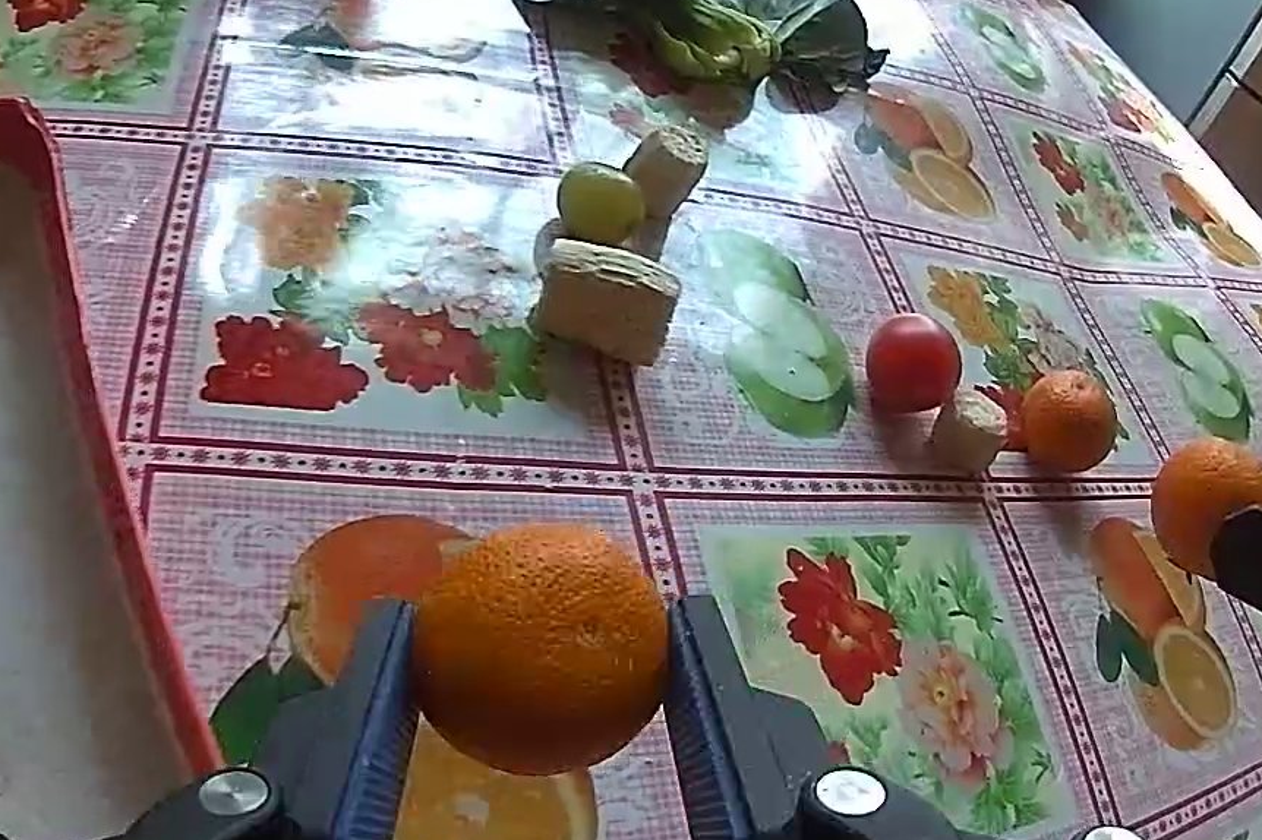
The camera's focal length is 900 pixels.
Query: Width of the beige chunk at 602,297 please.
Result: 3.5 centimetres.
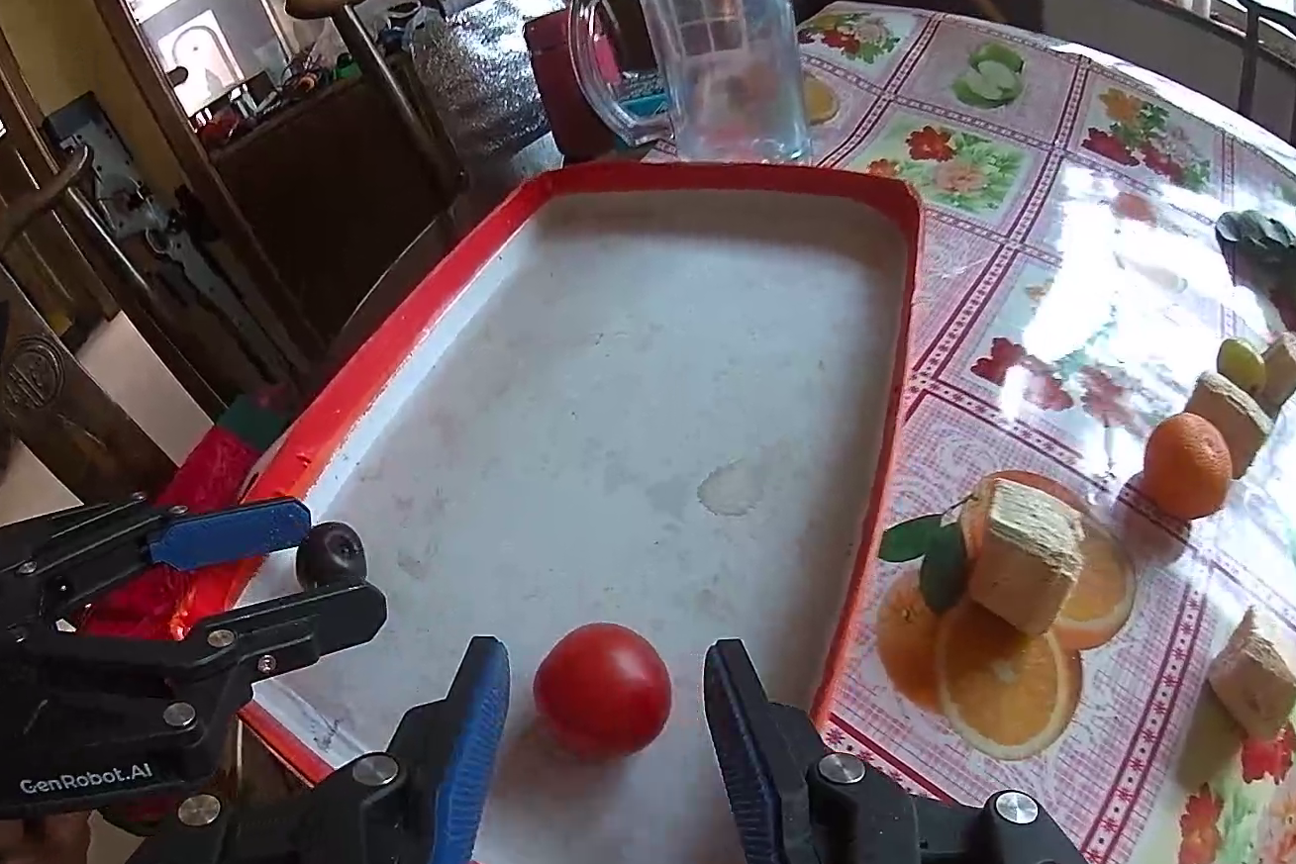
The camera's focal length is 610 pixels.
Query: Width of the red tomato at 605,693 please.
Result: 3.2 centimetres.
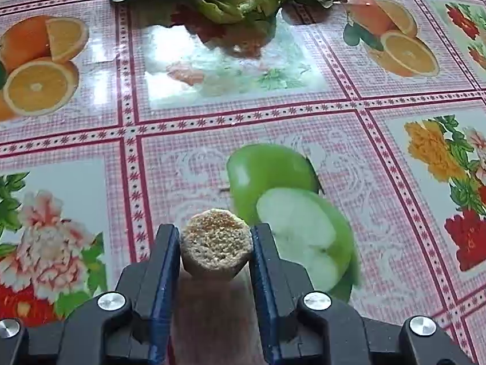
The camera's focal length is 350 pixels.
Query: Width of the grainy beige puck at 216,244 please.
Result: 2.2 centimetres.
